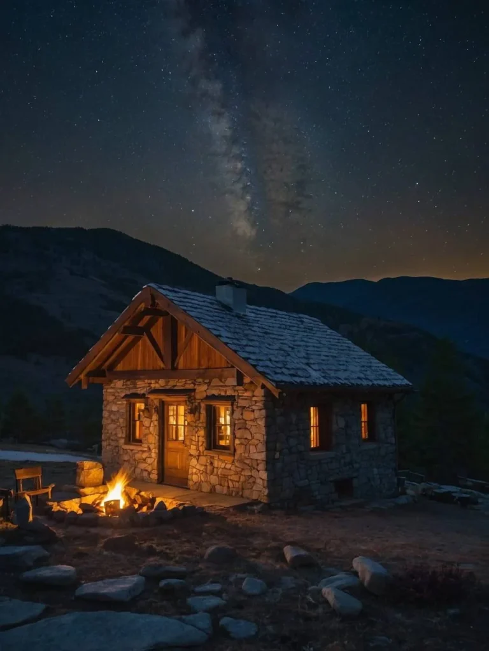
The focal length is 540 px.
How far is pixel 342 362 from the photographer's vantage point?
1516 centimetres

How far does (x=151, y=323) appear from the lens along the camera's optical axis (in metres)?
14.9

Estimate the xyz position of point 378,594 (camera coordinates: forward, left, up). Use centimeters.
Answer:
(605, -151, -304)

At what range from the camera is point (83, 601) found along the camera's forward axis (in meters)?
5.82

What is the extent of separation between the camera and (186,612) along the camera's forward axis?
18.3 ft

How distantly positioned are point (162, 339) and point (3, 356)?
52925 mm

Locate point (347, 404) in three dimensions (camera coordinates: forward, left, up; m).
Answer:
(14.19, -2.72, -2.10)

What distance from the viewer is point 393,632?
512 cm

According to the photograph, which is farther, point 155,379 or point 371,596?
point 155,379

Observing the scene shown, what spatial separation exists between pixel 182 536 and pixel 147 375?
6.14 metres

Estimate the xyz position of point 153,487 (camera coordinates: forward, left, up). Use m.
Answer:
(13.62, 2.31, -4.12)

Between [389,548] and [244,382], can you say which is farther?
[244,382]

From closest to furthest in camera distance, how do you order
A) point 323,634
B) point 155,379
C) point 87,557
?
point 323,634 → point 87,557 → point 155,379

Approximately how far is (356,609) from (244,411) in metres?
6.87

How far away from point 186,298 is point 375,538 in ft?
23.5

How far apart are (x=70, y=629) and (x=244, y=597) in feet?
6.46

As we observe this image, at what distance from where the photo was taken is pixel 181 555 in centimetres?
788

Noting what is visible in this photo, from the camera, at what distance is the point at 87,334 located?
2650 inches

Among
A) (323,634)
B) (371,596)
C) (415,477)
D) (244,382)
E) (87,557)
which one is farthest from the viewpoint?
(415,477)

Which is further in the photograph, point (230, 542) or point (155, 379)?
point (155, 379)

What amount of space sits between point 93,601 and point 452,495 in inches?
493

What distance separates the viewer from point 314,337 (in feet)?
53.4

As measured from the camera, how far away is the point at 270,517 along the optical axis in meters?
10.9
